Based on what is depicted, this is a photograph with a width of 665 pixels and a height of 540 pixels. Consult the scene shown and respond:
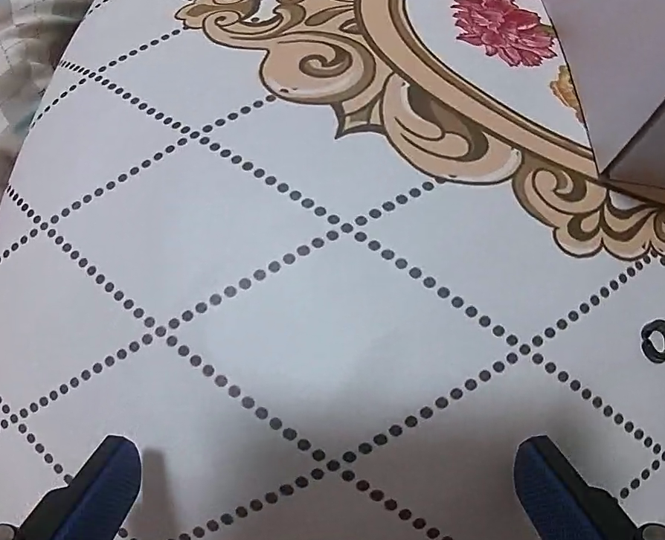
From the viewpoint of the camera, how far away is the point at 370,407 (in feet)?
0.386

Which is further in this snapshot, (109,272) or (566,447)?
(109,272)

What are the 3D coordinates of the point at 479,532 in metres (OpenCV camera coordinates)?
(0.041, 0.071, 0.105)

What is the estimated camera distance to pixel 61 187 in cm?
14.4

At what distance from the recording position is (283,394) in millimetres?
120

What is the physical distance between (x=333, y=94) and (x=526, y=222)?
0.252ft

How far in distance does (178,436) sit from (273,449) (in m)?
0.027

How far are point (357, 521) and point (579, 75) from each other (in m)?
0.172

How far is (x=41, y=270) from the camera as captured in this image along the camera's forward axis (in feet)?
0.439

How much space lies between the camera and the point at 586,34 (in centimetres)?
13.6

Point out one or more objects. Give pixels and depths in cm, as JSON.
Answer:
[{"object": "round table", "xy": [248, 246], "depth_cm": 13.3}]

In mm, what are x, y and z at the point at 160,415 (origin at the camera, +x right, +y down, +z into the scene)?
(-49, 41, 119)

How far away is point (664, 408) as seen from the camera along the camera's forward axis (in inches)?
4.41

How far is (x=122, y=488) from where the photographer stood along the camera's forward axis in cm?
9.5

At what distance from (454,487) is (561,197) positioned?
0.096m

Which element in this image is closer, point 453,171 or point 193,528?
point 193,528

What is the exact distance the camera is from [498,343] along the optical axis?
0.122 meters

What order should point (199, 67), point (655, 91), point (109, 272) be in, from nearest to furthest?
point (655, 91), point (109, 272), point (199, 67)
